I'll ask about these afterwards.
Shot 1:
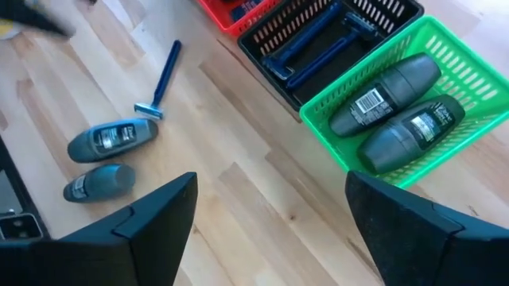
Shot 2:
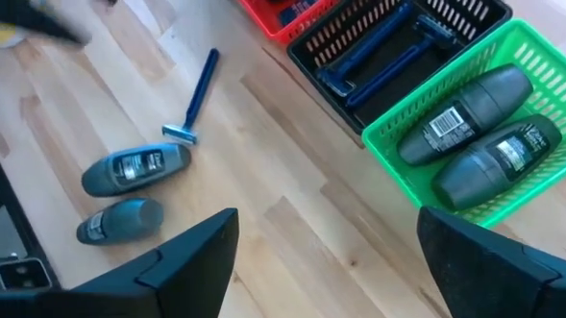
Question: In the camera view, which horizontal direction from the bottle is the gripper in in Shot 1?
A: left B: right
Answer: A

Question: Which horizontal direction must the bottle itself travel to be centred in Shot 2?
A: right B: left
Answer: B

